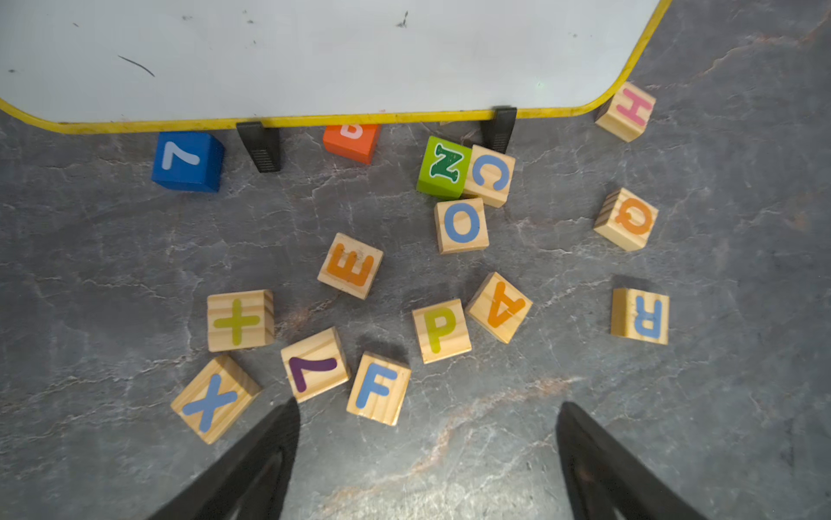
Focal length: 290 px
What's the physical length of the orange cube at (350, 141)? Roughly is fine.
=> 32 millimetres
From this vantage point, how far off is the block at (220, 392)? Roughly is fine.
=> 156 millimetres
